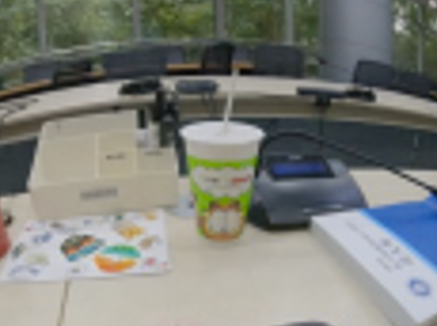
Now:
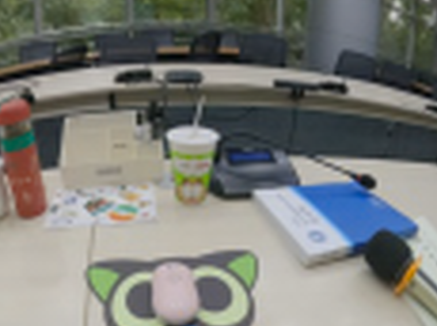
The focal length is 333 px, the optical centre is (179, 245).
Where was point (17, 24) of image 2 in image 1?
[24, 48]
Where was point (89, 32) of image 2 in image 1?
[96, 51]
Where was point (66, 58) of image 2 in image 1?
[70, 77]
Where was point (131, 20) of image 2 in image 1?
[138, 39]
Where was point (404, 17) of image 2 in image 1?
[410, 27]
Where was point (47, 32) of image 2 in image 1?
[52, 51]
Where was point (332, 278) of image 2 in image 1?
out of view
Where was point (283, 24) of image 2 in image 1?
[293, 38]
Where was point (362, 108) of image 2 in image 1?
[390, 116]
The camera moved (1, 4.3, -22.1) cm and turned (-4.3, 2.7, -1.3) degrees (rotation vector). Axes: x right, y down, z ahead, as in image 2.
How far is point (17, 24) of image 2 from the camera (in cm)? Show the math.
Match in image 1: (24, 48)
Lens distortion: too large to triangulate
Depth ≈ 373.0 cm
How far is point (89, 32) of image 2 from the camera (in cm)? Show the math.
Match in image 1: (96, 51)
Lens distortion: too large to triangulate
Depth ≈ 417.3 cm
